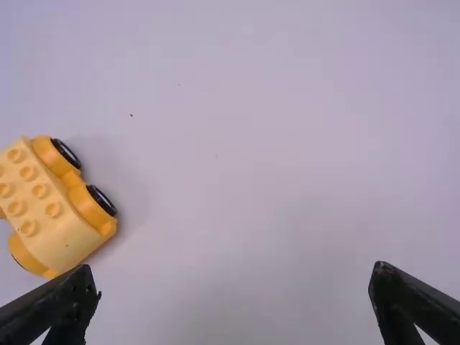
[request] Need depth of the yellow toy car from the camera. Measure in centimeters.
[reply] 17 centimetres.
